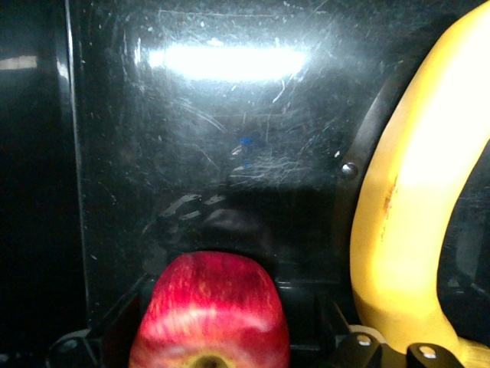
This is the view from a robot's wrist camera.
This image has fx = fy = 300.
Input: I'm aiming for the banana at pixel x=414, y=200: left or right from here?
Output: right
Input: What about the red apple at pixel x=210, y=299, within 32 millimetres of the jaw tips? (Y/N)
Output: N
